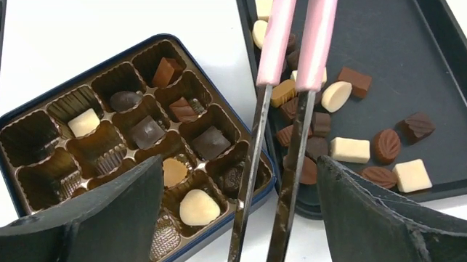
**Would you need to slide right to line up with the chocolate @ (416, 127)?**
Yes

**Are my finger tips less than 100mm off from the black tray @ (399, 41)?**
No

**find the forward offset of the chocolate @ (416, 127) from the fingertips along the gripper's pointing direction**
About 113mm

